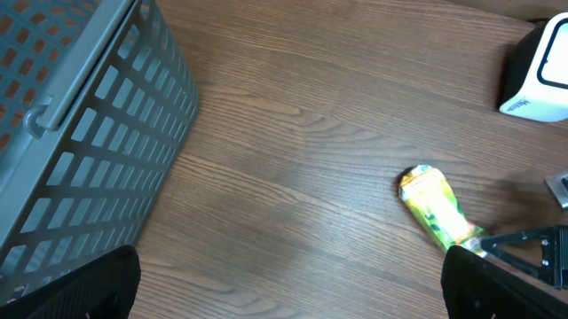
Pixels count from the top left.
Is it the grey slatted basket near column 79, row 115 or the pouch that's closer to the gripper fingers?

grey slatted basket

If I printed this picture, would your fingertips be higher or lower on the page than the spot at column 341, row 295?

higher

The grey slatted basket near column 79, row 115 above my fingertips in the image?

yes

